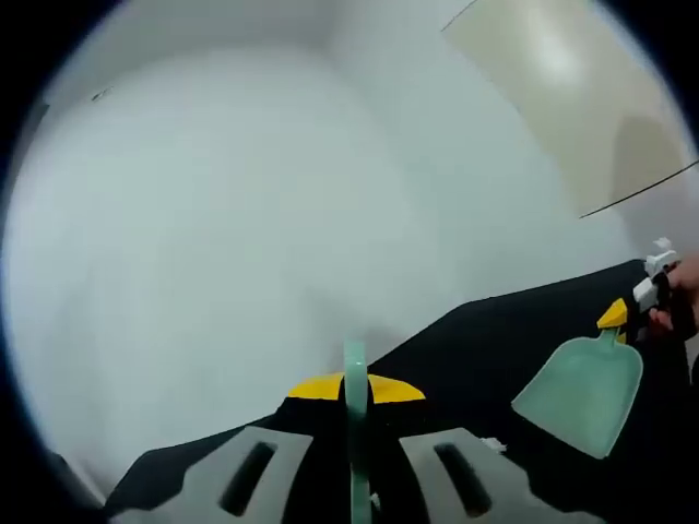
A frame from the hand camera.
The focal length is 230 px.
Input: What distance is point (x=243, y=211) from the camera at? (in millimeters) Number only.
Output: 557
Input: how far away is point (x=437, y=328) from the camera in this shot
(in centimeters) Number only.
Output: 66
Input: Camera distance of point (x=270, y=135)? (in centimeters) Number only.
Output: 64
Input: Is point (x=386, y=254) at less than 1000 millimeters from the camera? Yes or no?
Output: yes
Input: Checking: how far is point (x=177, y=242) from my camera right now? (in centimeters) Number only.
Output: 46
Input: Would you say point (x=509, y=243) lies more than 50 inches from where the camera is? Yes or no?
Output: no
